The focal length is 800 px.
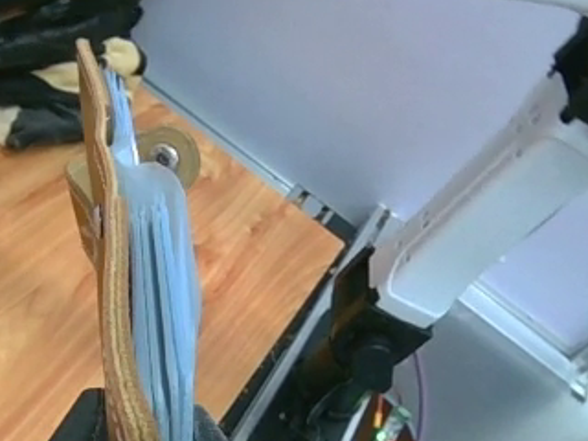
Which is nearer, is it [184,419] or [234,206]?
[184,419]

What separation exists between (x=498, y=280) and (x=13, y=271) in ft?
1.873

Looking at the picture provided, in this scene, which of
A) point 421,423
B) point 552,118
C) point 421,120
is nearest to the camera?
point 552,118

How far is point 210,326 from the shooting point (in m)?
0.712

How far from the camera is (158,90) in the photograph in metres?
0.967

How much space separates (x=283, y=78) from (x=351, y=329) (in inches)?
15.92

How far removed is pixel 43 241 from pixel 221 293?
17.4 centimetres

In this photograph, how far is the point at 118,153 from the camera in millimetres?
135

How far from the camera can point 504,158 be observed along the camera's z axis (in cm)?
53.8

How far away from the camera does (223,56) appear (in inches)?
37.43

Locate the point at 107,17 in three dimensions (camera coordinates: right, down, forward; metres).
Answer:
(-0.184, -0.197, 0.780)

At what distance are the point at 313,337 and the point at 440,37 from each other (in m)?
0.335

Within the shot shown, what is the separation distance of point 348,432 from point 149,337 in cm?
62.6

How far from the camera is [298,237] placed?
2.828 ft

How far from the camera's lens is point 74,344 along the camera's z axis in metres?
0.620

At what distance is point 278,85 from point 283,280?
256 mm

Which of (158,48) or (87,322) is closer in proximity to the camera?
(87,322)

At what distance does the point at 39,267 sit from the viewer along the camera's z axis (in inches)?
25.69

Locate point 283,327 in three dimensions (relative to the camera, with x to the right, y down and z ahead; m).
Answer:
(-0.012, 0.103, 0.761)

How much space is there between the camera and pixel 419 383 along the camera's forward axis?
0.806m

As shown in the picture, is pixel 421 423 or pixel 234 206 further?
pixel 234 206

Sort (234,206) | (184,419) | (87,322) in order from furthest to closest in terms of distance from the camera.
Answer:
(234,206) → (87,322) → (184,419)

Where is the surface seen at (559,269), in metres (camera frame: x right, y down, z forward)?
(0.285, 0.057, 0.930)
